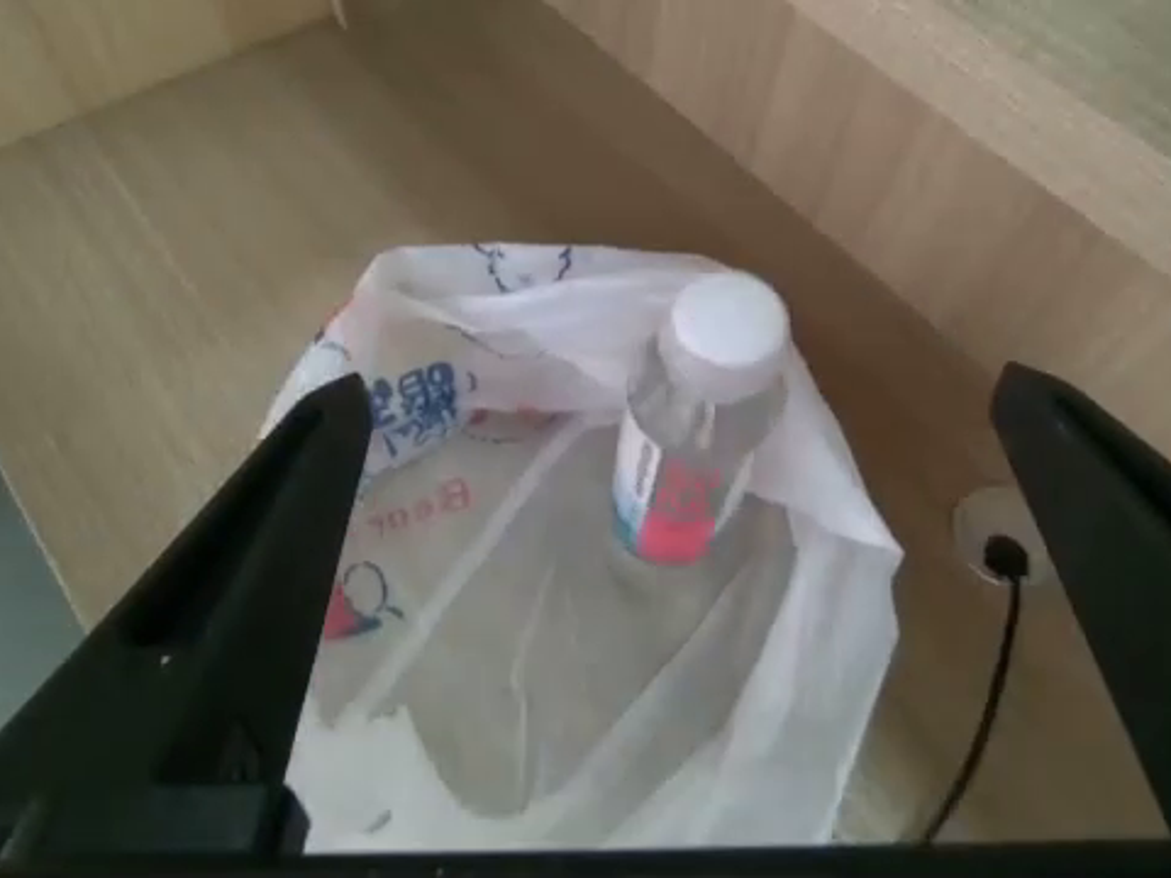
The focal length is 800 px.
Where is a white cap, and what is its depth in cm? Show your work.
Position in the image: (728, 328)
Edge pixels: (698, 394), (756, 279)
Size in pixels = sqrt((756 - 698)^2 + (394 - 279)^2) = 129 px
Real size: about 4.5 cm
Distance from the camera = focal length * real size / size in pixels = 800 * 4.5 / 129 = 27.9 cm
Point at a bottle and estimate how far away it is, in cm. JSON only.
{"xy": [706, 389], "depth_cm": 28.2}
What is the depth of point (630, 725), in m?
0.336
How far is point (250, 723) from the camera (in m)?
0.079
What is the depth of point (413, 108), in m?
0.537
